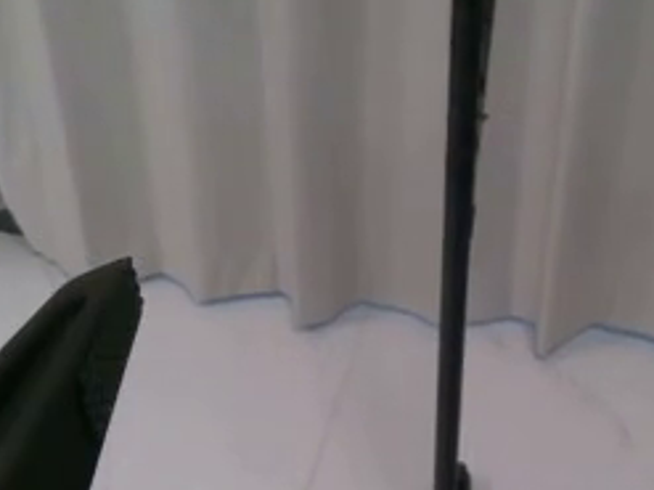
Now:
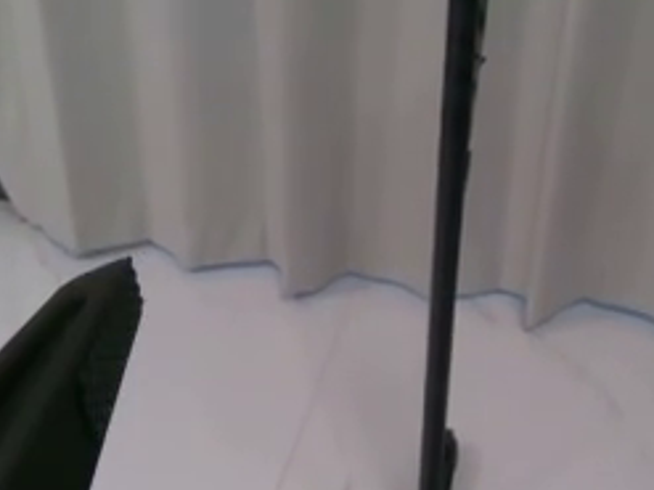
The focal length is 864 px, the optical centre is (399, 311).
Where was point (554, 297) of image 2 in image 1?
[565, 324]
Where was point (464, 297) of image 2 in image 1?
[475, 324]
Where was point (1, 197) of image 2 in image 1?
[15, 232]
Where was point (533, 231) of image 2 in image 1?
[542, 259]
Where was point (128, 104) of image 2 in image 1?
[138, 140]
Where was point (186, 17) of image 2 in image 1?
[194, 55]
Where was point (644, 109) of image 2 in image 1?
[651, 137]
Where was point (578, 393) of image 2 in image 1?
[590, 421]
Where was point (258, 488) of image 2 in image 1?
out of view
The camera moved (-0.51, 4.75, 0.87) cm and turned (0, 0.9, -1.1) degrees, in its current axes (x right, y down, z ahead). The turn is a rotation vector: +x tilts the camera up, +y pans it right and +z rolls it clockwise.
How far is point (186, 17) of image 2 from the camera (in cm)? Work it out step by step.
Same point in image 1: (194, 55)
Lens distortion: small
With the camera's turn undone = (194, 55) rotated by (0, -0.9, 1.1) degrees = (185, 50)
Disparity in y = 50 - 17 = 33 px
Pixels from centre = 50 - 311 = -261 px
Depth = (focal length * move down - pixels from centre * move ahead) / disparity = (864 * 4.75 - (-261) * 0.87) / 33 = (4104 - (-227.07)) / 33 = 4331.07 / 33 = 131.2 cm
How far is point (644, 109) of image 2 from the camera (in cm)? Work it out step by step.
Same point in image 1: (651, 137)
Lens distortion: small
With the camera's turn undone = (651, 137) rotated by (0, -0.9, 1.1) degrees = (640, 142)
Disparity in y = 142 - 109 = 33 px
Pixels from centre = 142 - 311 = -169 px
Depth = (focal length * move down - pixels from centre * move ahead) / disparity = (864 * 4.75 - (-169) * 0.87) / 33 = (4104 - (-147.03)) / 33 = 4251.03 / 33 = 128.8 cm
